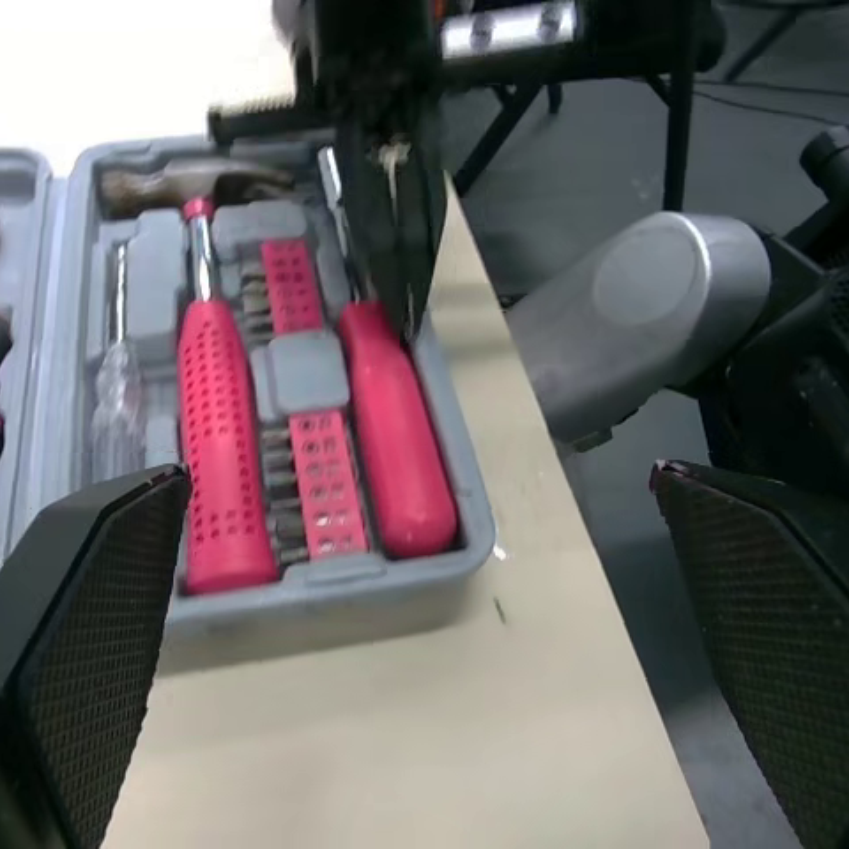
(1) If someone blew on the hammer near 218,443 from the side facing away from the middle of the photo, which way would it drift in the image, right or left? Answer in JSON.
Solution: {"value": "right"}
(2) After swapping the positions of the pink-handled screwdriver near 390,425 and the hammer near 218,443 in an editor, which side of the hammer near 218,443 is the pink-handled screwdriver near 390,425 on, right or left? Answer in JSON.
Solution: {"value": "left"}
